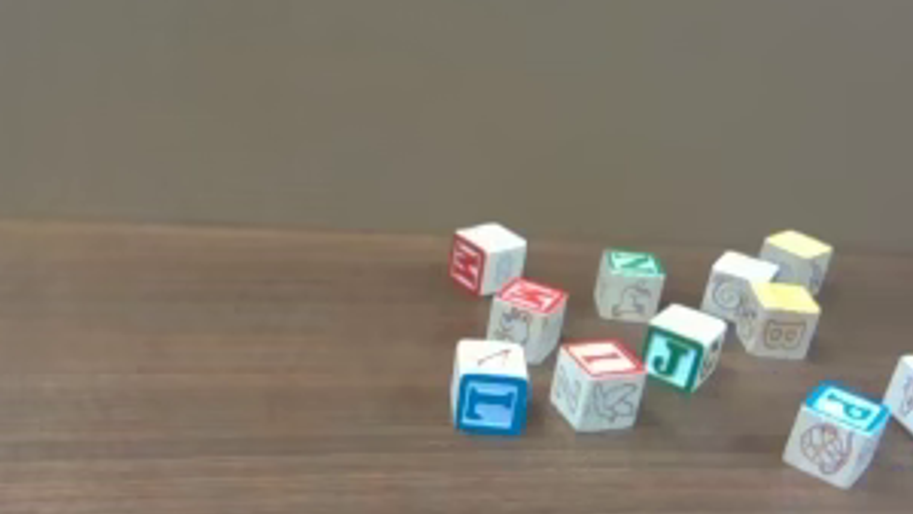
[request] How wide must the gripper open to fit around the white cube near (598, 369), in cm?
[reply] 4.1 cm
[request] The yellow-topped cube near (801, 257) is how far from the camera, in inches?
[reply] 22.6 in
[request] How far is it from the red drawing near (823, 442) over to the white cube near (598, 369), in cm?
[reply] 10.0 cm
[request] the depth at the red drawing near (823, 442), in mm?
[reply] 424 mm
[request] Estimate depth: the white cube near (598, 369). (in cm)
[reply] 44.0 cm
